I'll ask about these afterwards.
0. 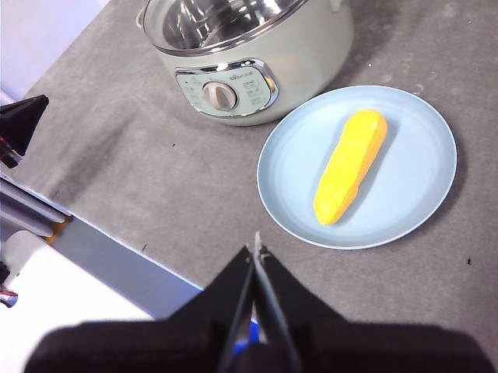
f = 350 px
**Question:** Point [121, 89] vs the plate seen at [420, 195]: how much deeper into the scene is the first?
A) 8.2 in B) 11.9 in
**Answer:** B

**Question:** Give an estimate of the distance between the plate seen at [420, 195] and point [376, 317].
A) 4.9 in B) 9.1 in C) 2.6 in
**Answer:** A

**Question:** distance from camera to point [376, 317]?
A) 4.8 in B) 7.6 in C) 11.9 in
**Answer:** C

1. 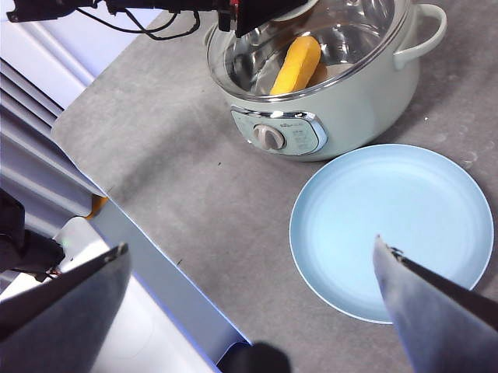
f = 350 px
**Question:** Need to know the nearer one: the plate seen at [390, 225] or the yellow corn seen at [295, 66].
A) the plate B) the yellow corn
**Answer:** A

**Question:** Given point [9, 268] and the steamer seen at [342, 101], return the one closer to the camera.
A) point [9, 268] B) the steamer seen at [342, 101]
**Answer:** B

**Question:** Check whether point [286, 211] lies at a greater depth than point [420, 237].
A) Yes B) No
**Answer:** A

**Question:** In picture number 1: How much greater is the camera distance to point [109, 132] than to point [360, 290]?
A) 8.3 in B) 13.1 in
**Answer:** B

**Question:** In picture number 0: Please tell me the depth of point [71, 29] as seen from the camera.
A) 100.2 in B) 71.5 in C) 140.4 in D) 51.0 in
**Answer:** D

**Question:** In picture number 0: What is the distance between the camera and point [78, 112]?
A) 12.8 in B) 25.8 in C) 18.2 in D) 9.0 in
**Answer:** B

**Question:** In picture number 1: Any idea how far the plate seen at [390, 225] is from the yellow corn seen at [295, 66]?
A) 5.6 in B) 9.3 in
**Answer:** B

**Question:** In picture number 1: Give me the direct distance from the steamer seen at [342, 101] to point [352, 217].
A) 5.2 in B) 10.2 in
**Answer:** A

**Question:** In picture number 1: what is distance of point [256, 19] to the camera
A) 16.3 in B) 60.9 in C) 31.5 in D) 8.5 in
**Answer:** A

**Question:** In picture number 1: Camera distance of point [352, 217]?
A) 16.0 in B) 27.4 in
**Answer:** A

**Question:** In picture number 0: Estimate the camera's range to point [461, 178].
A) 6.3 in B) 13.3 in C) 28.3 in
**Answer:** B

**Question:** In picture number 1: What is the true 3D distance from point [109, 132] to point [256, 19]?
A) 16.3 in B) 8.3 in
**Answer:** A

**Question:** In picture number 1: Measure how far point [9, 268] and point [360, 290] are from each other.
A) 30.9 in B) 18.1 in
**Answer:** B

